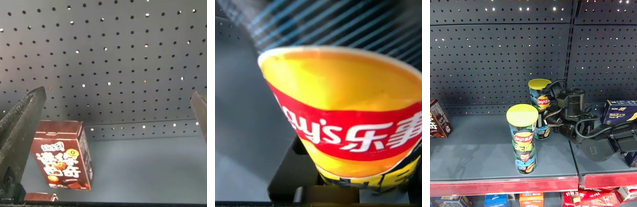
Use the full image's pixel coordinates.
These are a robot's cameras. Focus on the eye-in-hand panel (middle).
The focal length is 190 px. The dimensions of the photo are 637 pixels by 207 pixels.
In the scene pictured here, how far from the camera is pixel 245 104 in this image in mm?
314

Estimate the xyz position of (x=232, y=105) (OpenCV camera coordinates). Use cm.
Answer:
(-13.4, 0.3, 32.0)

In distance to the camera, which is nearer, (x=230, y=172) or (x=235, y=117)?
(x=230, y=172)

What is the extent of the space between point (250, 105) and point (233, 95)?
0.147ft

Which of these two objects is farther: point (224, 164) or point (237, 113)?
point (237, 113)

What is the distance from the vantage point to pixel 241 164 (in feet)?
0.813

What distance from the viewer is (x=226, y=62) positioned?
0.398 metres

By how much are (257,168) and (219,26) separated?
290mm

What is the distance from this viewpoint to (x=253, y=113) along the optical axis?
0.297m

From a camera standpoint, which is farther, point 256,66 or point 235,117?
point 256,66

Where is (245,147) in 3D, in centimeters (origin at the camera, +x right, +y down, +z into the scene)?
(-9.4, 5.8, 26.2)

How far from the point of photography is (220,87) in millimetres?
355

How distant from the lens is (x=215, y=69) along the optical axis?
0.391 m

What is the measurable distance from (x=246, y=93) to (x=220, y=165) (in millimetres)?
120

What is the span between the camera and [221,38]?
41.3cm

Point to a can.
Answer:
(354, 109)

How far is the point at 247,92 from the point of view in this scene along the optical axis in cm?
32.9

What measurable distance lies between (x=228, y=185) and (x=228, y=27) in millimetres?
276
